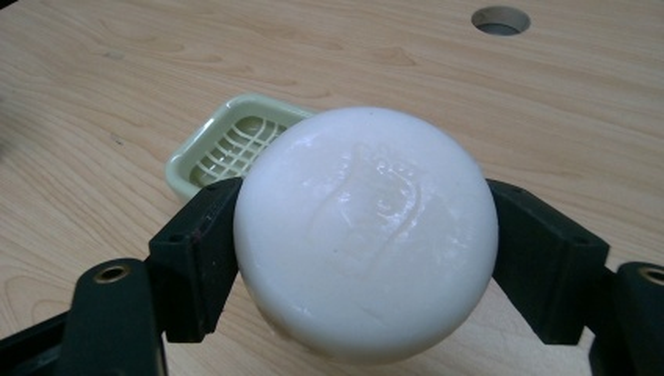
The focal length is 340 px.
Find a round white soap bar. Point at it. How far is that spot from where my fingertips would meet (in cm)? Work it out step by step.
Where the fingertips would meet: at (358, 207), depth ≈ 11.2 cm
Round white soap bar: at (367, 223), depth ≈ 7.6 cm
Forward = object depth − fingertip depth = 7.6 − 11.2 = -3.6 cm
Right of the fingertips ≈ -0.1 cm
Down from the fingertips ≈ 0.1 cm
Distance = √(forward² + right² + down²) = √((-3.6)² + (-0.1)² + 0.1²) = 3.6 cm
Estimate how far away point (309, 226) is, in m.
0.076
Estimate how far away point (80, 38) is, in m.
0.365
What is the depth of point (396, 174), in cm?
8.0
